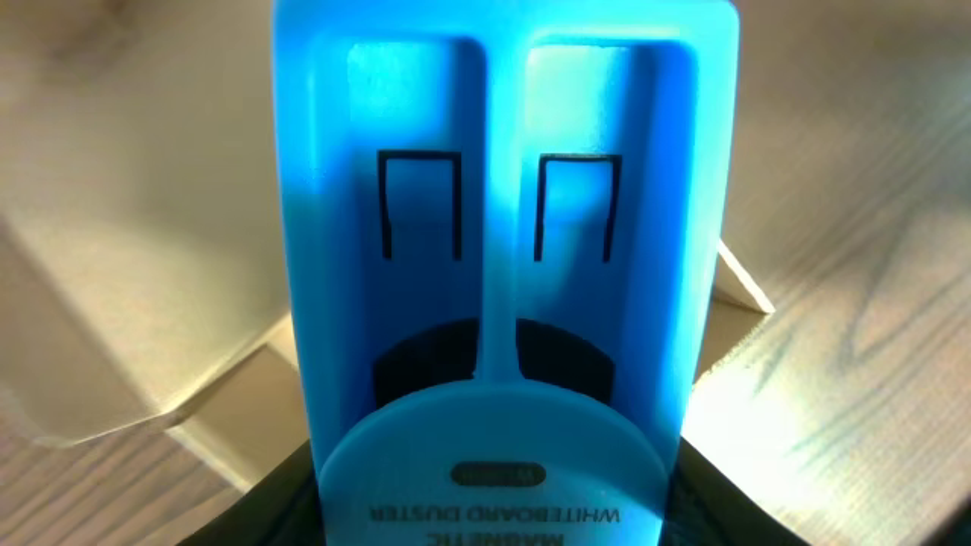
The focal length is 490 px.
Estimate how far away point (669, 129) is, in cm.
6.1
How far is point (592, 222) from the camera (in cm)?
6.8
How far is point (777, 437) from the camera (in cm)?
32.2
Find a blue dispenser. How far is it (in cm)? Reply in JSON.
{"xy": [504, 128], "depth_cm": 5.8}
